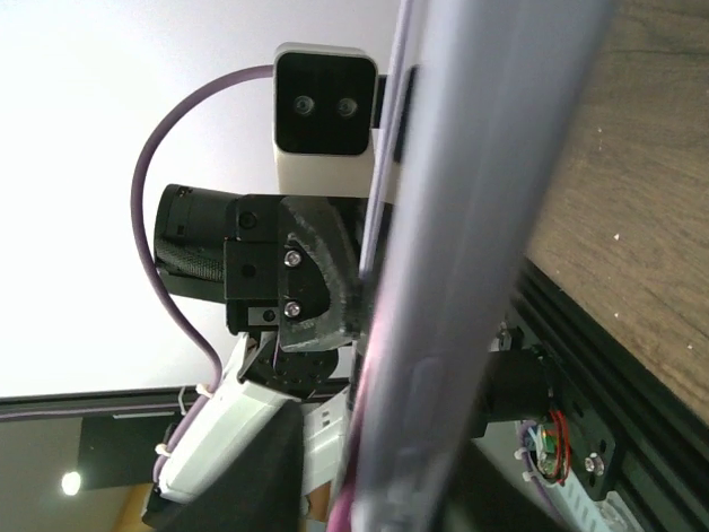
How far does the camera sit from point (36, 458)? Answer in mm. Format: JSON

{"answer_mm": 2426}

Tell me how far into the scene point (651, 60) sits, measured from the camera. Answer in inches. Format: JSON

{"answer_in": 10.4}

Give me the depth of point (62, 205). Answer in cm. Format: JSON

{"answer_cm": 60.2}

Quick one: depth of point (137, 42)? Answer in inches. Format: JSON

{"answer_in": 20.7}

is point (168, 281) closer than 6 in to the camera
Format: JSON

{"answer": false}

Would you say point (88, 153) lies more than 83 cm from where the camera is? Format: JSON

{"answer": false}

